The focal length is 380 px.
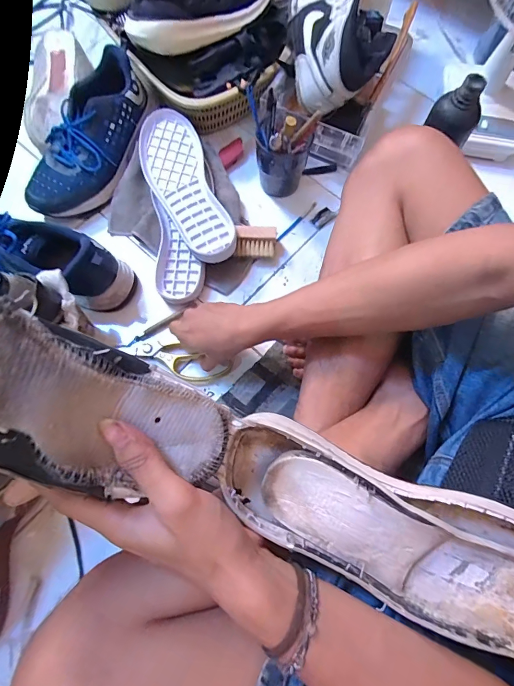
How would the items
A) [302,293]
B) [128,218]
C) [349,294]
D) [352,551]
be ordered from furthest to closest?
1. [128,218]
2. [302,293]
3. [349,294]
4. [352,551]

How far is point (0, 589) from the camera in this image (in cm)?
43.9

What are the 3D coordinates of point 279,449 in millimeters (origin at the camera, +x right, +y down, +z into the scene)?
(17, 82, 289)

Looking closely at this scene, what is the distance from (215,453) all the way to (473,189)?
15.81 inches

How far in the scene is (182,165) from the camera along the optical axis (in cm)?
60.0

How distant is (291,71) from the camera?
576mm

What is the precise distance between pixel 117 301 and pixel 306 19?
1.635 ft

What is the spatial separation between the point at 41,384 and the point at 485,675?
34.8 centimetres

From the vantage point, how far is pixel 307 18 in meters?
0.548

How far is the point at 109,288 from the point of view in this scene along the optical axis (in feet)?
1.814

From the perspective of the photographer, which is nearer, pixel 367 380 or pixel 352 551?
pixel 352 551

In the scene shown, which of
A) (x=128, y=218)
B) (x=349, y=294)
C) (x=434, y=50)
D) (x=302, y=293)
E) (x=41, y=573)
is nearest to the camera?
(x=349, y=294)

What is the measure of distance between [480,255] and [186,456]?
267 mm

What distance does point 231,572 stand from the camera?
0.721ft

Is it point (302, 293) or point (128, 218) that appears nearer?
point (302, 293)

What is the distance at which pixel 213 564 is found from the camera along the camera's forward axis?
219 millimetres

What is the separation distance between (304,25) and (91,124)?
34.7 centimetres

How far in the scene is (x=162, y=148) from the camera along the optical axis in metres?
0.607

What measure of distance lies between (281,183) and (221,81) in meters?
0.184

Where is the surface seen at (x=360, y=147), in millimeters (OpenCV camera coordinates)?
(161, -305, 584)

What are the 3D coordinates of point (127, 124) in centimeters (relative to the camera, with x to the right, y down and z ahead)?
(-20.7, -35.0, 60.1)

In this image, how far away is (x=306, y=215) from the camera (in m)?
0.635

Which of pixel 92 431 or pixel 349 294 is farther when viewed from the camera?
pixel 349 294
